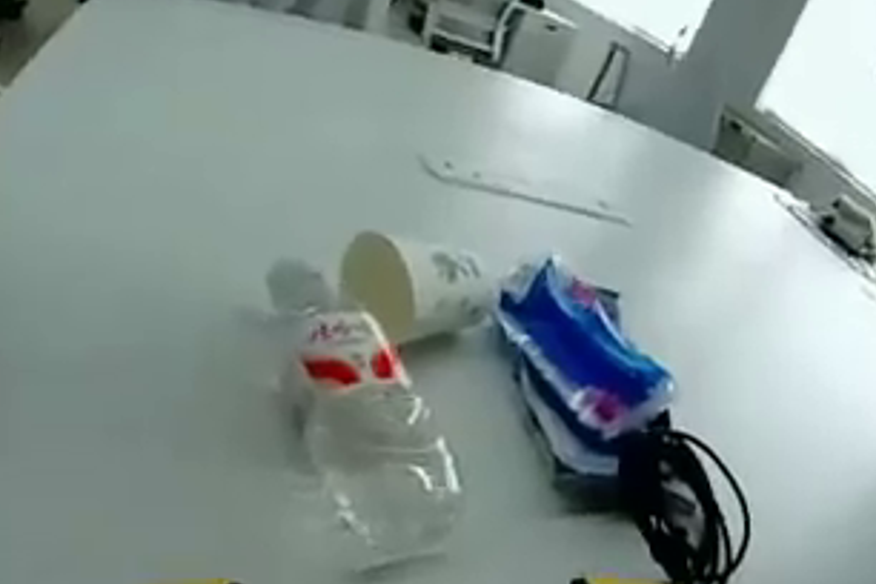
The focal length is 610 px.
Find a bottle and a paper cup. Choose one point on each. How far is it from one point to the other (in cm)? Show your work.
Bottle: at (379, 453), depth ~ 26.5 cm
Paper cup: at (425, 290), depth ~ 34.0 cm
Gap across the image ~ 8.0 cm
Depth gap = 34.0 - 26.5 = 7.5 cm
Straight-line distance = sqrt(gap across the image**2 + depth gap**2) = sqrt(8.0**2 + 7.5**2) = 11.0 cm
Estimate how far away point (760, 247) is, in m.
0.939
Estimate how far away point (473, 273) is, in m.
0.377
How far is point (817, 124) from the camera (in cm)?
231.5
